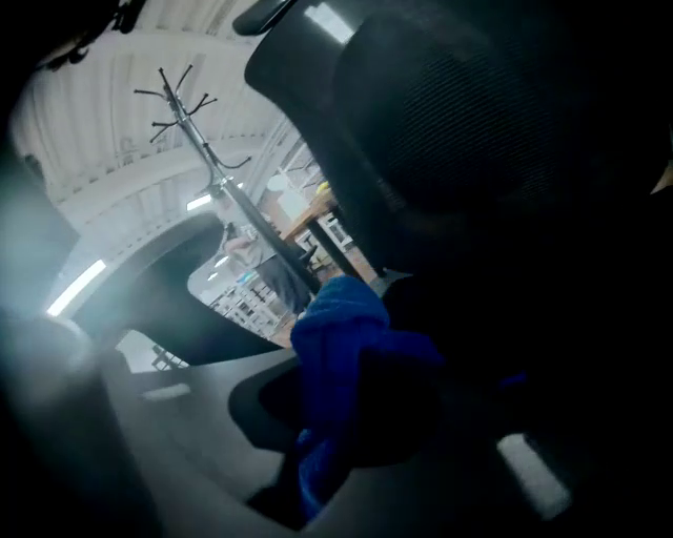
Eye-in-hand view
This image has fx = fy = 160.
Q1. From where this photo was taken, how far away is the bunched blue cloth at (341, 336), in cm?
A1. roughly 8.0 cm

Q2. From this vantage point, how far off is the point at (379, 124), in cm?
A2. roughly 10.8 cm

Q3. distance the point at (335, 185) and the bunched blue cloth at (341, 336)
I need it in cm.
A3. roughly 15.5 cm

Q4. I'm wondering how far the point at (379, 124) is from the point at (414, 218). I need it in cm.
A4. roughly 9.4 cm

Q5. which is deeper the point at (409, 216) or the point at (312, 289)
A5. the point at (312, 289)

